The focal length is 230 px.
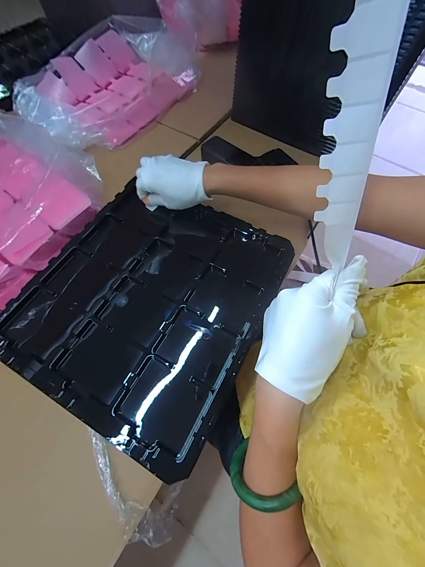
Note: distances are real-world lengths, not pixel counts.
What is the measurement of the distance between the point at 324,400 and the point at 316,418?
1.9cm

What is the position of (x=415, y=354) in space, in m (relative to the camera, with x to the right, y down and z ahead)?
(0.159, 0.056, 0.180)

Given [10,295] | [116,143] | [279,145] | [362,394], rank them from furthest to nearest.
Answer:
[279,145]
[116,143]
[10,295]
[362,394]

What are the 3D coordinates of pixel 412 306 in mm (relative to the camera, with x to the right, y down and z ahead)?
(174, 20, 200)

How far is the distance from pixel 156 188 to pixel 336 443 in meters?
0.400

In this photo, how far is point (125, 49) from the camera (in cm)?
67.8

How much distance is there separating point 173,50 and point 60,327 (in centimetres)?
79.0

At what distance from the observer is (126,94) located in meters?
0.631

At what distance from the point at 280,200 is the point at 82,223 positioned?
0.360 m

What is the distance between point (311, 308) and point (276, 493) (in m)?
0.176

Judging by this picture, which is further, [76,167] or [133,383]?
[76,167]

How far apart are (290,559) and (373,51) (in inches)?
15.04

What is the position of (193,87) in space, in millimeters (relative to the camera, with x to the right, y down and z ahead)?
(-55, -566, 663)

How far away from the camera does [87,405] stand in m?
0.287

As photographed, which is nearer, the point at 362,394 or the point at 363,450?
the point at 363,450

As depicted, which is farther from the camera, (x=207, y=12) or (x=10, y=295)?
(x=207, y=12)

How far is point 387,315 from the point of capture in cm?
22.0

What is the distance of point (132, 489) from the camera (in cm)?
29.8

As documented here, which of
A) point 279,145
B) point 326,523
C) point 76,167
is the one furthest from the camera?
point 279,145

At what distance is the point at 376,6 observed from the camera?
0.108 meters

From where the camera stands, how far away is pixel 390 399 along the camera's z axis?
0.182m

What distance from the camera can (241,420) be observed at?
425 mm

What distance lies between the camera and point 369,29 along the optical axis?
0.114 m
